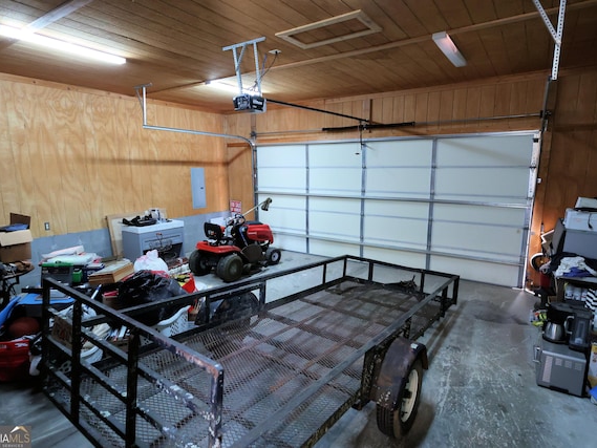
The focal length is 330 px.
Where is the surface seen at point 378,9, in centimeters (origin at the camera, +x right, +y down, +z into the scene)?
(65, -175, 274)

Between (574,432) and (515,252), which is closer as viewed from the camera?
(574,432)

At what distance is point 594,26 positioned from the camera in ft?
10.2

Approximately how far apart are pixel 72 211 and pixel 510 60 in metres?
6.75

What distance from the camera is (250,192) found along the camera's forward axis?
26.2 ft

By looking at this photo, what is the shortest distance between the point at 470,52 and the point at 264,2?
2588 millimetres

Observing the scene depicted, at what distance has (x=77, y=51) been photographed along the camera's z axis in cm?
372

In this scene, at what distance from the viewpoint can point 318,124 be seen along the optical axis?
6.79 m

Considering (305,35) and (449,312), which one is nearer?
(305,35)

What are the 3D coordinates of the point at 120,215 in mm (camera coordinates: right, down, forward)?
(-3250, -154, 6117)

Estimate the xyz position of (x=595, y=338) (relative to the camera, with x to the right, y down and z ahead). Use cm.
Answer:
(245, 94, 275)

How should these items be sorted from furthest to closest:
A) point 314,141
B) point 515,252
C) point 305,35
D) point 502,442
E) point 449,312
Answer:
point 314,141
point 515,252
point 449,312
point 305,35
point 502,442

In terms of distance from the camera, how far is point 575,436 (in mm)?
2226

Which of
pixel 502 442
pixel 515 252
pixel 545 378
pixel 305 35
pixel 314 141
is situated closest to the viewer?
pixel 502 442

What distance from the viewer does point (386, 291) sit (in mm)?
4288

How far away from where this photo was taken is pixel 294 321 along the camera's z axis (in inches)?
123

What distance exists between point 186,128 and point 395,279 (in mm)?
5312

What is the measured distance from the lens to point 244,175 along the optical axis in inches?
314

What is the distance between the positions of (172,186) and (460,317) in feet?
19.1

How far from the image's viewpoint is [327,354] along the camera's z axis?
2.61 m

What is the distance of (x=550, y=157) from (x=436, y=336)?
320cm

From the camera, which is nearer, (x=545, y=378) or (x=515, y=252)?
(x=545, y=378)

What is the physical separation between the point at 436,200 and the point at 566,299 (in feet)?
7.93
